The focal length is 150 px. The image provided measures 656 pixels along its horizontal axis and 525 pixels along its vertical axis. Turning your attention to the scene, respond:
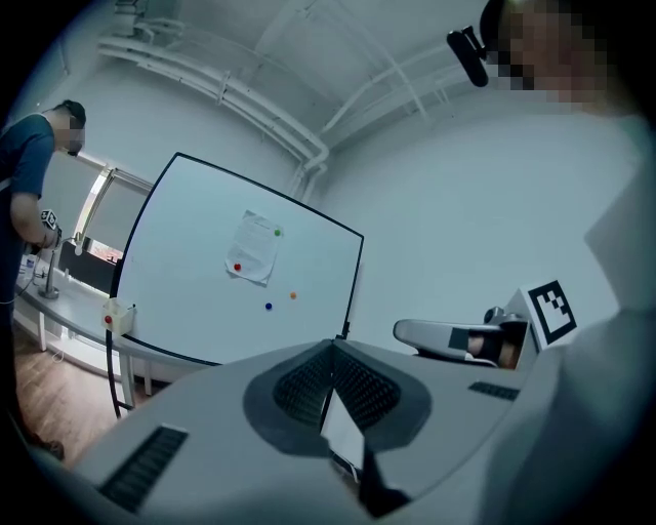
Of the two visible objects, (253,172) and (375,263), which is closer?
(375,263)

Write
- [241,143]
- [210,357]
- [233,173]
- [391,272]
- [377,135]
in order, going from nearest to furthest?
[210,357] → [233,173] → [391,272] → [241,143] → [377,135]

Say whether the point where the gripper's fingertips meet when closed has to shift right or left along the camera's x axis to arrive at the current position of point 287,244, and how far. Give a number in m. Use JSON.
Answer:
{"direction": "left", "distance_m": 0.218}

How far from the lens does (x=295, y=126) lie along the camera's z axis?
1.30 m

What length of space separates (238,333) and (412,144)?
6.655 ft

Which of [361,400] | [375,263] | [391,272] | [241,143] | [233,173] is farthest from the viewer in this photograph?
[241,143]

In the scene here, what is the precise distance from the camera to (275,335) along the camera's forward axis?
68.6 centimetres

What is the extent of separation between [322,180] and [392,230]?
4.799 feet

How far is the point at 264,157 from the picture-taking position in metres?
1.50

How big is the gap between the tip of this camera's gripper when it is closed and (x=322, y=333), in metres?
0.79

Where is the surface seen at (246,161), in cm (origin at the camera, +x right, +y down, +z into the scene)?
(-89.3, -109.6, 138.1)

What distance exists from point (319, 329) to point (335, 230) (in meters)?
0.58

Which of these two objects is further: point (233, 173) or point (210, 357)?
point (233, 173)

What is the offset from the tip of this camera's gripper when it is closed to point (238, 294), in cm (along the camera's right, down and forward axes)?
(-41.1, 8.9, 51.3)

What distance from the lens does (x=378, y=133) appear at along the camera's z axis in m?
1.65

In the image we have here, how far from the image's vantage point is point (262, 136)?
1472mm

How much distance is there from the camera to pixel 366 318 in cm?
100.1

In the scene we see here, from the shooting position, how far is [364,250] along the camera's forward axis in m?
1.22

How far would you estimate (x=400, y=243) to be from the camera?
101.8cm

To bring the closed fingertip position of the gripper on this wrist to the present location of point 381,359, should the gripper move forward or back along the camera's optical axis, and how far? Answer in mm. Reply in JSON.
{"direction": "back", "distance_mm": 34}

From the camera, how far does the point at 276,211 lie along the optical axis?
2.437 ft

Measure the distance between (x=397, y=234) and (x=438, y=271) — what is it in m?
0.40

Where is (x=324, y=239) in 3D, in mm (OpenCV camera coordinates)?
(-28, -134, 875)

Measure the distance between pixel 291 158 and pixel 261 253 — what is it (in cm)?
161.3

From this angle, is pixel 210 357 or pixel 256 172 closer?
pixel 210 357

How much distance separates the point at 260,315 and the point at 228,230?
0.42m

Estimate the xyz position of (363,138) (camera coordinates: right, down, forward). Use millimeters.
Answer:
(492, -1792, 1861)
